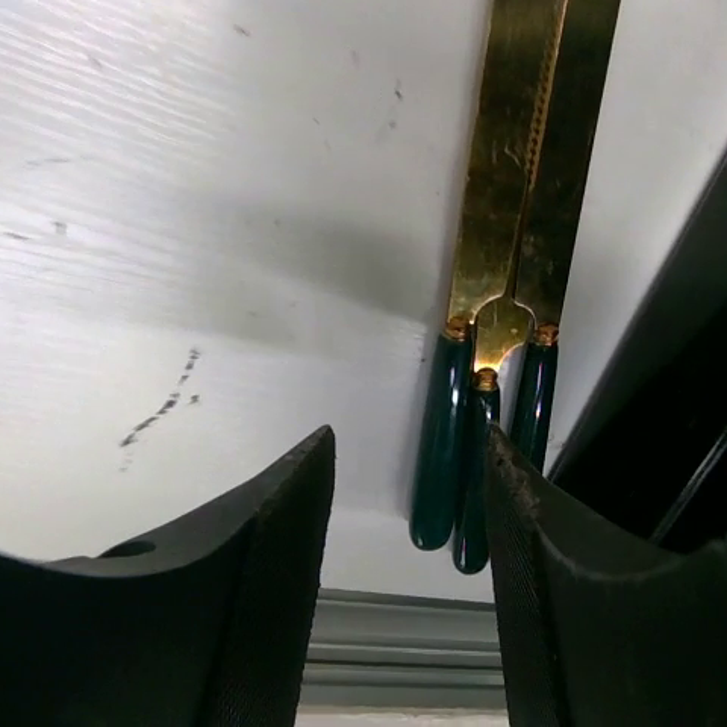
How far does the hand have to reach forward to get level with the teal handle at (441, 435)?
Around 1.7 centimeters.
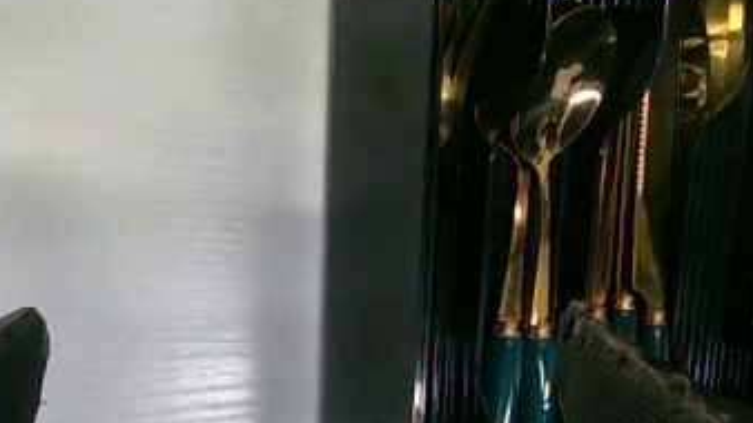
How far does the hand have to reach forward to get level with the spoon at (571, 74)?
Around 10.8 centimeters.
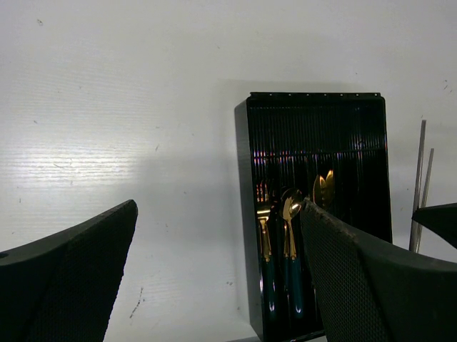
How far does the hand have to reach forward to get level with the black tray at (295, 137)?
Around 22.1 centimeters.
